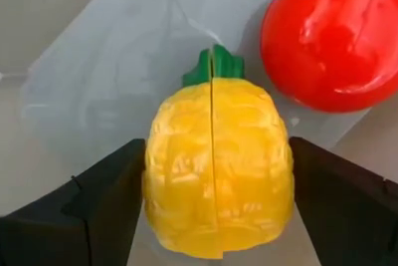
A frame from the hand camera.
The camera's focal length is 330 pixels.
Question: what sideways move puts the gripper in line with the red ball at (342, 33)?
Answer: Right by 3.8 centimetres

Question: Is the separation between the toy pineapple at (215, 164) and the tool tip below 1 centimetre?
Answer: No

